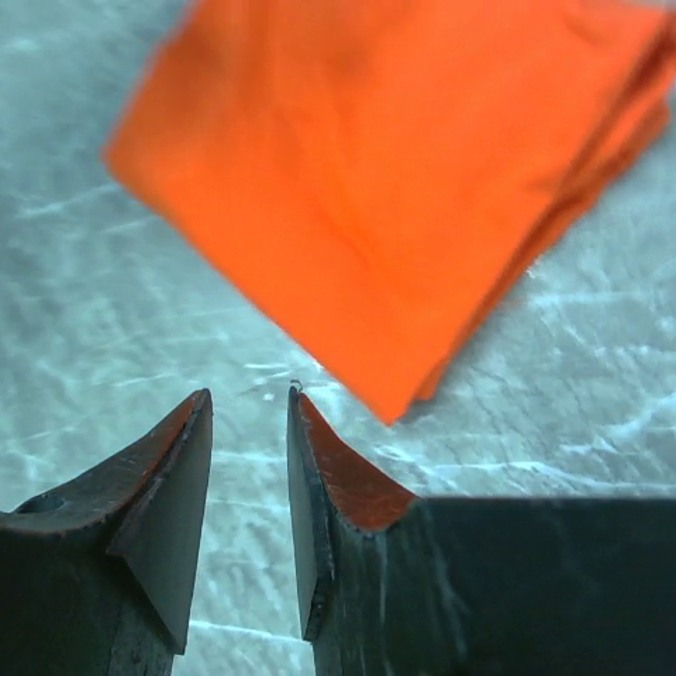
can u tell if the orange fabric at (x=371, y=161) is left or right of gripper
right
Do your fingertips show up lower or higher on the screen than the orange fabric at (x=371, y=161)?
lower
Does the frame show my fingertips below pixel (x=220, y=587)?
no
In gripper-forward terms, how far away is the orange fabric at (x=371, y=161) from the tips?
15.9 cm
